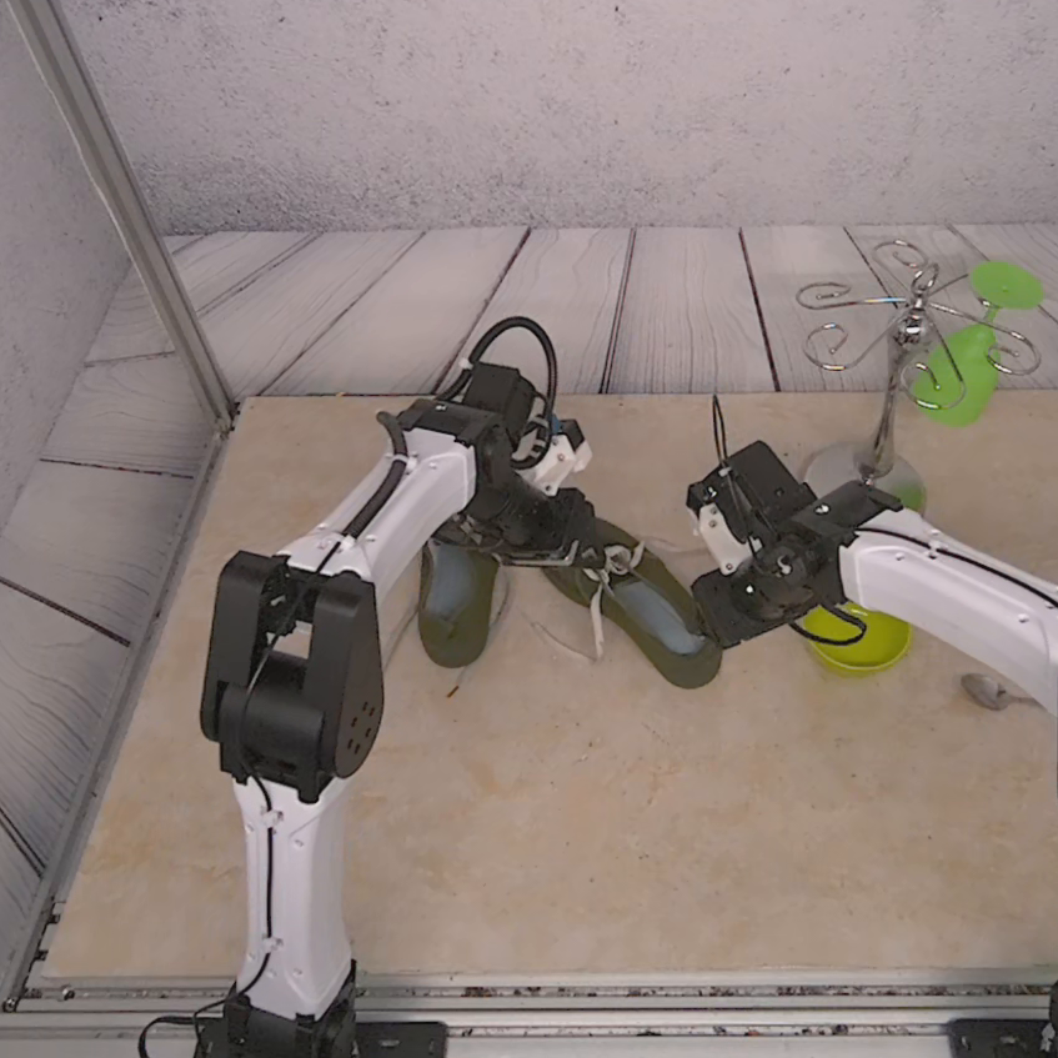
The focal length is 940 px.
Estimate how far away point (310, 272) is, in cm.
112.7
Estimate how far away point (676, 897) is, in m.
0.841
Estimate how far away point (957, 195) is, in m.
1.050
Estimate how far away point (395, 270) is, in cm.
112.5
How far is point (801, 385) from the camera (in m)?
1.266
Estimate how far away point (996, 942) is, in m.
0.820
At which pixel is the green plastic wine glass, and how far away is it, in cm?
(966, 389), 102.0 cm
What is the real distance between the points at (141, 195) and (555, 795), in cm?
77.7
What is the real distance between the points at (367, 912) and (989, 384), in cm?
82.0
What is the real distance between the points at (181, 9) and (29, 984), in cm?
88.9
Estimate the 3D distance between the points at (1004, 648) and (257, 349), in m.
0.985
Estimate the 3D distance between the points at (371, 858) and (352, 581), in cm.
42.8
